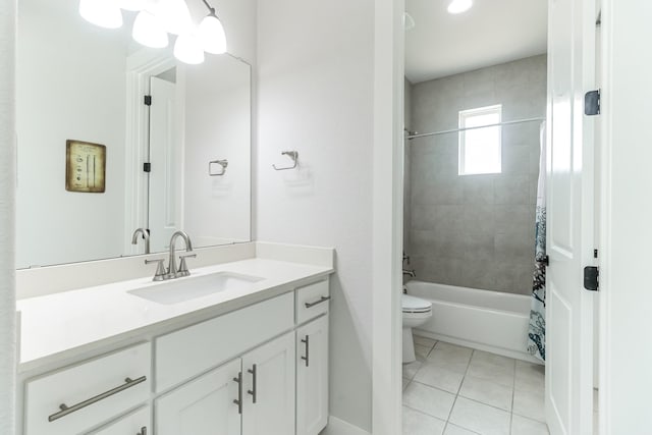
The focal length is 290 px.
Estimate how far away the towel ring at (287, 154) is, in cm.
165.5
